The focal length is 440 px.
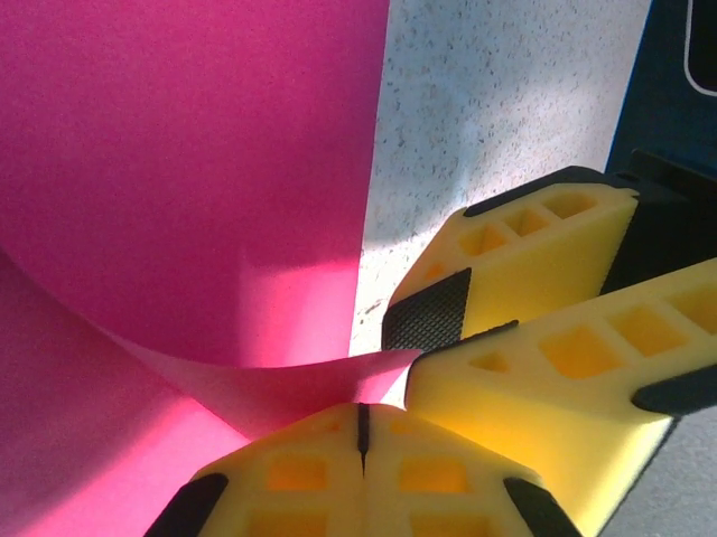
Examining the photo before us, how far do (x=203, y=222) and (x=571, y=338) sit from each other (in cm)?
7.3

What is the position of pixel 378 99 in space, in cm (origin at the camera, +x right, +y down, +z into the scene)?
(0.5, -4.6, 11.9)

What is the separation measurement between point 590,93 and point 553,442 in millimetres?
339

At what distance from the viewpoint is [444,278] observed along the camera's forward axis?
0.312ft

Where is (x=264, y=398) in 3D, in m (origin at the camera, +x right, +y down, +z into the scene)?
(-0.018, 0.025, 0.084)

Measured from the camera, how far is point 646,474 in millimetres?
69

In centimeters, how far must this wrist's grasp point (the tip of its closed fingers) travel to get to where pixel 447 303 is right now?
3.2

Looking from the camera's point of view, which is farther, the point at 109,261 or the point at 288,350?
the point at 288,350

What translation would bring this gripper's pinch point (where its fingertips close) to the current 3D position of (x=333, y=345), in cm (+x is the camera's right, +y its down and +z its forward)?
(-0.9, -1.0, 4.3)

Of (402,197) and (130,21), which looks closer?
(130,21)

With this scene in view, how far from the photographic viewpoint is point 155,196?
76 millimetres

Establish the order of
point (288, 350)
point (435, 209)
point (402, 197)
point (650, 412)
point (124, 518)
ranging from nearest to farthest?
point (650, 412)
point (124, 518)
point (288, 350)
point (402, 197)
point (435, 209)

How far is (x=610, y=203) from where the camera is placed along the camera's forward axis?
101 mm

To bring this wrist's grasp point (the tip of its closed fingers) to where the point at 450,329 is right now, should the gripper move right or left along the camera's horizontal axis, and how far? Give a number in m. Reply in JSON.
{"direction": "right", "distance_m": 0.020}

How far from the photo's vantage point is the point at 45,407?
0.233 feet

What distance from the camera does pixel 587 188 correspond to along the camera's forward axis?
0.109 metres

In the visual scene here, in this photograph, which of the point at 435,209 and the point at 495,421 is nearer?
the point at 495,421

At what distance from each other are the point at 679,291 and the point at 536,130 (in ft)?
0.625

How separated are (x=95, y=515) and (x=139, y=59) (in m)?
0.084

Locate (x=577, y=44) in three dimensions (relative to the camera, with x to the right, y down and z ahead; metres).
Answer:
(0.133, -0.136, 0.263)

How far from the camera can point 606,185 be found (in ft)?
0.360

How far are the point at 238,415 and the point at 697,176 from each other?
0.120 m

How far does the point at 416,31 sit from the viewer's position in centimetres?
12.4

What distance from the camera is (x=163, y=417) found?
0.298ft

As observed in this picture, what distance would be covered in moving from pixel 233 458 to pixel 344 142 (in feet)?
0.257

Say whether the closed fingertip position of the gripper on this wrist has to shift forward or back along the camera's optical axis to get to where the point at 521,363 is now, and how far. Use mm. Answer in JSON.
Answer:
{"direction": "back", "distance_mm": 18}

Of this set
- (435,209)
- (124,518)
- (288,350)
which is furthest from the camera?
(435,209)
